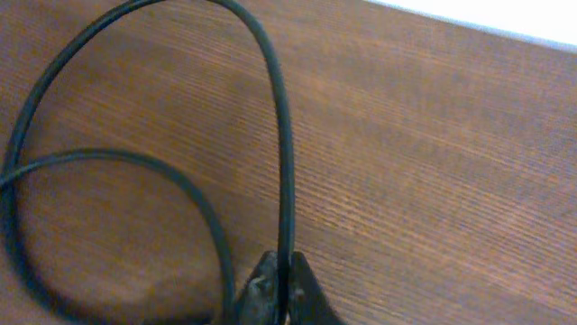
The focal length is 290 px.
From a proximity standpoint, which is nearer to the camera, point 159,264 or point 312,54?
point 159,264

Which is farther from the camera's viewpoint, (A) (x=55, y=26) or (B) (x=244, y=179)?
(A) (x=55, y=26)

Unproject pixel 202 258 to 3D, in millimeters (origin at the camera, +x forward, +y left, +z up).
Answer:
(141, 42, -46)

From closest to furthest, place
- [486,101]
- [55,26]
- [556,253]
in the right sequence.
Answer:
[556,253]
[486,101]
[55,26]

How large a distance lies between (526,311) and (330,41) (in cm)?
16.9

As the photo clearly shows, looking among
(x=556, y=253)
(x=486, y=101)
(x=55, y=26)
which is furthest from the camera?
(x=55, y=26)

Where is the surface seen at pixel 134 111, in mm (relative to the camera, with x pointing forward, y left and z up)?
(172, 91, 31)

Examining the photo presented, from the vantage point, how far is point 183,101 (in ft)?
0.567

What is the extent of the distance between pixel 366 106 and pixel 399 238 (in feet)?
0.238

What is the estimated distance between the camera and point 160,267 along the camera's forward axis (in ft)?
0.462

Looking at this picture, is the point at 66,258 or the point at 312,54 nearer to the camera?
the point at 66,258

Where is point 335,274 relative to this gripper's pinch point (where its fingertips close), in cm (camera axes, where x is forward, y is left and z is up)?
(4.0, -2.2, -1.8)

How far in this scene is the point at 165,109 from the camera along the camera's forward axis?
0.563ft

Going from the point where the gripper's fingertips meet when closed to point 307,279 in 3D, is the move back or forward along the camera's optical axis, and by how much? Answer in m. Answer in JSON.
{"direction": "back", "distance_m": 0.023}

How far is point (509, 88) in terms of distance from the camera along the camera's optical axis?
0.163 metres

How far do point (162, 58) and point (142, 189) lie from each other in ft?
0.281

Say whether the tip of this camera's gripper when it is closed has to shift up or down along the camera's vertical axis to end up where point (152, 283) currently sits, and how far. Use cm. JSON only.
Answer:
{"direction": "down", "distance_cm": 2.3}

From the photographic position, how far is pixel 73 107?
17.6 centimetres

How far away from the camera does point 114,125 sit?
170 millimetres

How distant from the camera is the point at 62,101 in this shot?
17.8cm

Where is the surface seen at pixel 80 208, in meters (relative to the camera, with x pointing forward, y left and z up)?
(0.153, 0.111, -0.024)

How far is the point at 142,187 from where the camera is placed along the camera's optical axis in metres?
0.155

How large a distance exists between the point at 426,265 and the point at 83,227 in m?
0.171

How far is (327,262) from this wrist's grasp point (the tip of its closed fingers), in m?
0.048

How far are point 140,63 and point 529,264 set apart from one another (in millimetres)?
237

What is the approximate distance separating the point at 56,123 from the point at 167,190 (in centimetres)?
8.6

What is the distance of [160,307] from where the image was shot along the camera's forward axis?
135 mm
